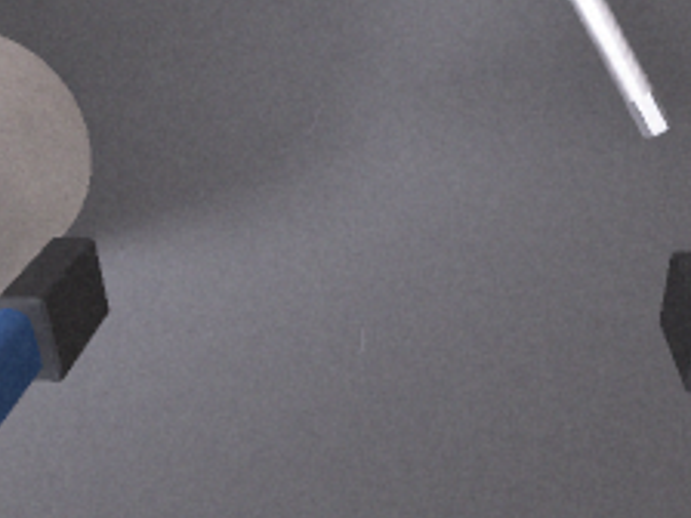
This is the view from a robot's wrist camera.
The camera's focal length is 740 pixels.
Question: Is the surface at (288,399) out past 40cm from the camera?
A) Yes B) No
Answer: B) No

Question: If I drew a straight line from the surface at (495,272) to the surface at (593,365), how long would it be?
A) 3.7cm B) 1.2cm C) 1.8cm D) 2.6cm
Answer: A) 3.7cm

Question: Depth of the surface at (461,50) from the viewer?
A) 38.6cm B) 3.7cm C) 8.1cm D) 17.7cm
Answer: D) 17.7cm

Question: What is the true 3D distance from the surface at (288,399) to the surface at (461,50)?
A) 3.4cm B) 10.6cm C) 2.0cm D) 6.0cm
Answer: B) 10.6cm

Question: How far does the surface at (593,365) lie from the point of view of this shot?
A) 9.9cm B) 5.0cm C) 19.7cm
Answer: C) 19.7cm

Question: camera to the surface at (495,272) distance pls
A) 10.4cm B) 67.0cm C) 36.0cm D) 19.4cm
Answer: D) 19.4cm

